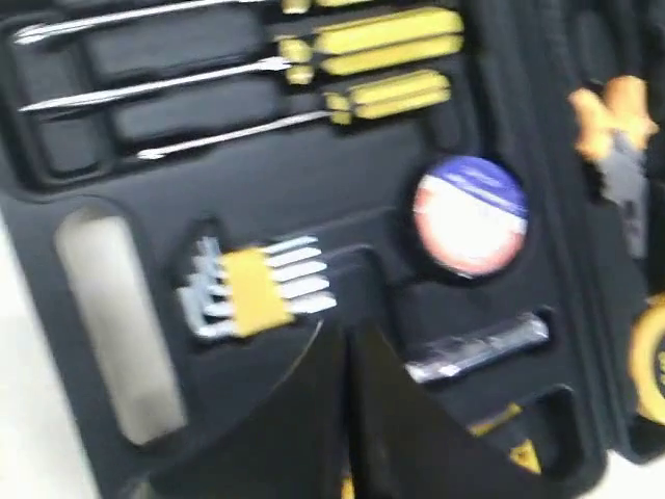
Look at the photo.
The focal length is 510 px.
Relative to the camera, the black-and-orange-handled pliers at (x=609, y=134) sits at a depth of 26 centimeters.
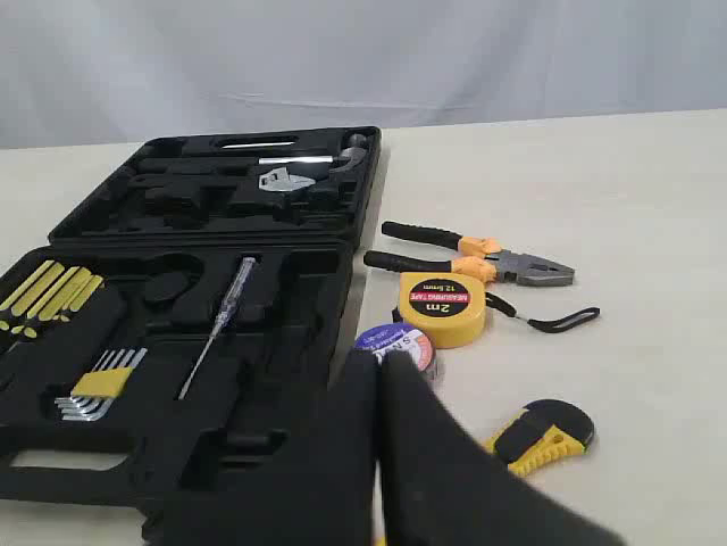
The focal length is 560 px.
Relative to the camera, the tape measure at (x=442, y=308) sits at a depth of 36 centimeters.
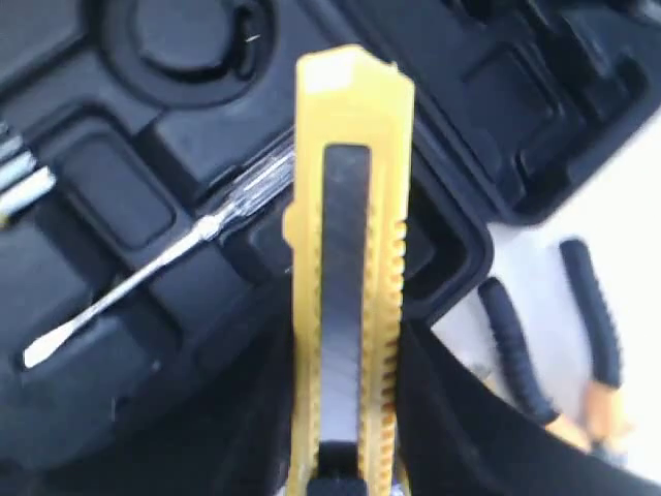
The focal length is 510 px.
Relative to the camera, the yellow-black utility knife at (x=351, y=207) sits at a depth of 11 centimeters.
